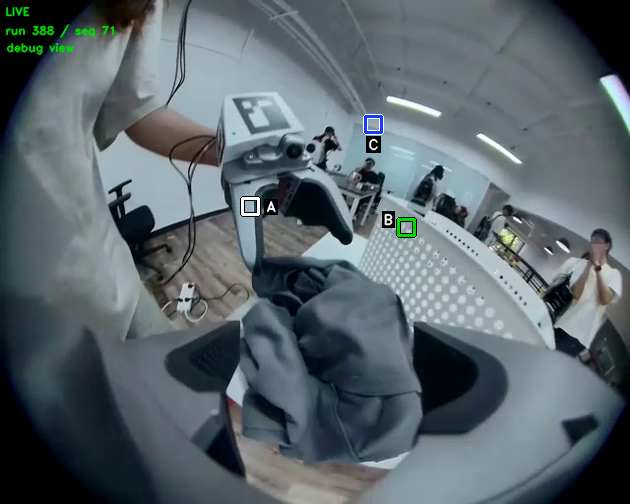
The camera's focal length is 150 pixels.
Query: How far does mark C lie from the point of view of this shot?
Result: 3.78 m
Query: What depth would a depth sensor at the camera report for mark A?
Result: 0.12 m
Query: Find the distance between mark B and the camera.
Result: 0.25 m
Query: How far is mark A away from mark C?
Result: 5.71 m
